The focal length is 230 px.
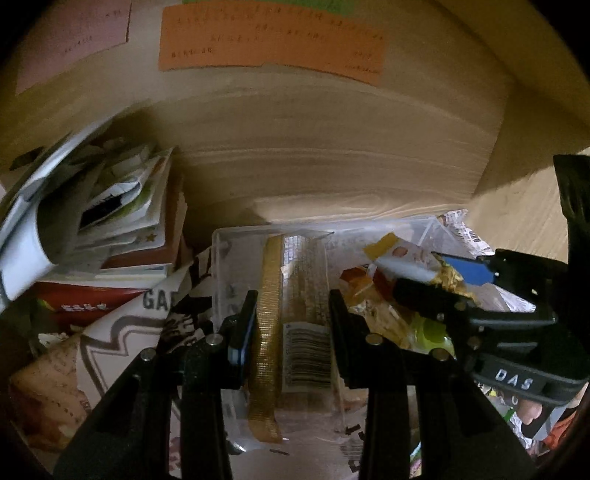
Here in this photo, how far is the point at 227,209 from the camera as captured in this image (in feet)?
0.77

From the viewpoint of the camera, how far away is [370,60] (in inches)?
6.30

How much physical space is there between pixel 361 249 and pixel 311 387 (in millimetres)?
244

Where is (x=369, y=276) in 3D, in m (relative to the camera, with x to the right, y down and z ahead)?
(0.068, 0.034, 0.195)

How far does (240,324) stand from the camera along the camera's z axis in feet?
0.29

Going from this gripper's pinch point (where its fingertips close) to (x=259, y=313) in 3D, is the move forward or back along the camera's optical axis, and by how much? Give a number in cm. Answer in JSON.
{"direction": "back", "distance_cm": 3.2}

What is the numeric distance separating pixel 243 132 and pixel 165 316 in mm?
161

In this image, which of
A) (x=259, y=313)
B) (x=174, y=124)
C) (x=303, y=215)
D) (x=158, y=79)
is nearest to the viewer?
(x=259, y=313)

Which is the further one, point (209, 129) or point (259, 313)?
point (209, 129)

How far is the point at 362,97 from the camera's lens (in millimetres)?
187

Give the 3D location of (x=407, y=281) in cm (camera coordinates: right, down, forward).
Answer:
(6.8, 2.6, 12.2)

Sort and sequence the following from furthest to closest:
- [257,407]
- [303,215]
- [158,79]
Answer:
[303,215] → [158,79] → [257,407]

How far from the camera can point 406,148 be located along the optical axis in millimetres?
246

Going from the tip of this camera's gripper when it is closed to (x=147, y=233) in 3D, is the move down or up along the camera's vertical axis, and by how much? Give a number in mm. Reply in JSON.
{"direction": "up", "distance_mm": 38}

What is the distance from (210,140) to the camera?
179mm

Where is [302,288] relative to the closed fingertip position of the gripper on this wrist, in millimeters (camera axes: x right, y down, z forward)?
(4, -11, -24)

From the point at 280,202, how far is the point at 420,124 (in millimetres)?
203

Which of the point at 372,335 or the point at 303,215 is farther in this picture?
the point at 303,215

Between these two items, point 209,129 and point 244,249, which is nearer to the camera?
point 209,129

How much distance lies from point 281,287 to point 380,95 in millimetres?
213

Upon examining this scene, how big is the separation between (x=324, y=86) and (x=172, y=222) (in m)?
0.17

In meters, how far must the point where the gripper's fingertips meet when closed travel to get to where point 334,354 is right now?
0.05

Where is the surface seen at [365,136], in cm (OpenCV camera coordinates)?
(7.8, -11.1, 22.1)

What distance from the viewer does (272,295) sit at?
0.340 feet

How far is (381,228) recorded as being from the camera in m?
0.32

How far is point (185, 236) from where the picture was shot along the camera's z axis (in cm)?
23.7

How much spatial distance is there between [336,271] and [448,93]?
0.28 metres
